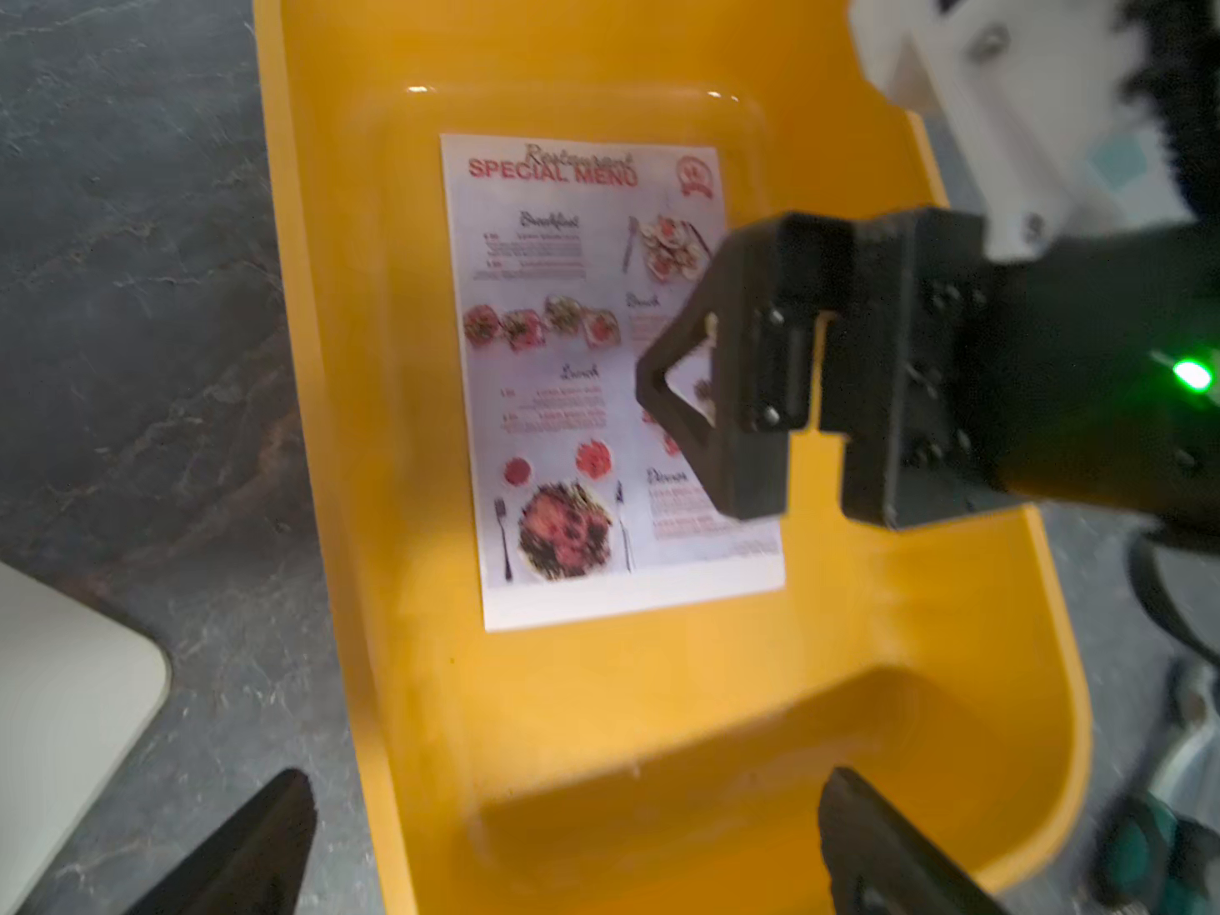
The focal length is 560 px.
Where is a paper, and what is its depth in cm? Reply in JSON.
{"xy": [583, 231], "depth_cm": 26.3}
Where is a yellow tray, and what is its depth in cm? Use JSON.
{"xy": [594, 768], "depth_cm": 22.5}
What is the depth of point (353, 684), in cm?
14.8
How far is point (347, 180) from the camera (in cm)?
23.5
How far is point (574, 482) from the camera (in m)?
0.242
